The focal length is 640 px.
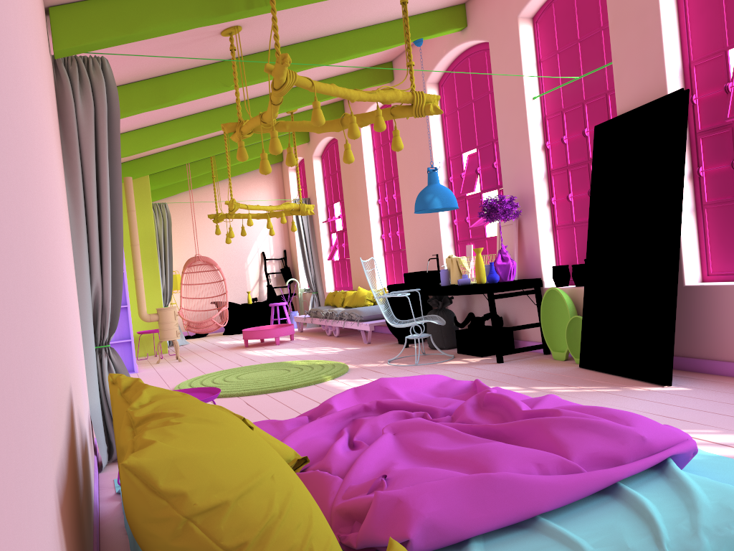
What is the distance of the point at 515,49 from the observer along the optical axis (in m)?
6.81

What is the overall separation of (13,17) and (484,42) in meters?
6.90

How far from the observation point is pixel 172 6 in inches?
169

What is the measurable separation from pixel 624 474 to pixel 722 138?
377 cm

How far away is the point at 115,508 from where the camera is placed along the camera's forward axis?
3.29m

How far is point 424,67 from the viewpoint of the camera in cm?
859

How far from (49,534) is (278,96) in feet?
12.5

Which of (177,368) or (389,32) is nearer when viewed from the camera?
(389,32)

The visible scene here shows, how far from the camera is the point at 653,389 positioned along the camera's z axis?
15.3 feet

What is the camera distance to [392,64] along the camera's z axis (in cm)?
944

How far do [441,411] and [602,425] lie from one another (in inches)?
30.5

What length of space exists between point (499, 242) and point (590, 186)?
134 cm

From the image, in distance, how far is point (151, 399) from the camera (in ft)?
6.23

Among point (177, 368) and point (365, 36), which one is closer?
point (365, 36)

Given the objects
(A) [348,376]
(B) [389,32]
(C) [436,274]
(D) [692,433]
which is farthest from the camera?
(C) [436,274]

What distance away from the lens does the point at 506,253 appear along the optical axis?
6815 mm

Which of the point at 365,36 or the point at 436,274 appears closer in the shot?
the point at 365,36

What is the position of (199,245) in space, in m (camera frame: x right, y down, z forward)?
(-3.79, -0.86, 14.41)

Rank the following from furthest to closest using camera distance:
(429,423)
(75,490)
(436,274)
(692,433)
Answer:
1. (436,274)
2. (692,433)
3. (429,423)
4. (75,490)

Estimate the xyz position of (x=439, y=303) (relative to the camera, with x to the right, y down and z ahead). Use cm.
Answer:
(91, 26, 797)

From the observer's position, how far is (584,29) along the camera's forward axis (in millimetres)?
6167

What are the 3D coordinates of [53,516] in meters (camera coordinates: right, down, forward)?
(-0.57, 0.42, 1.15)

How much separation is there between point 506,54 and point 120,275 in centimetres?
478
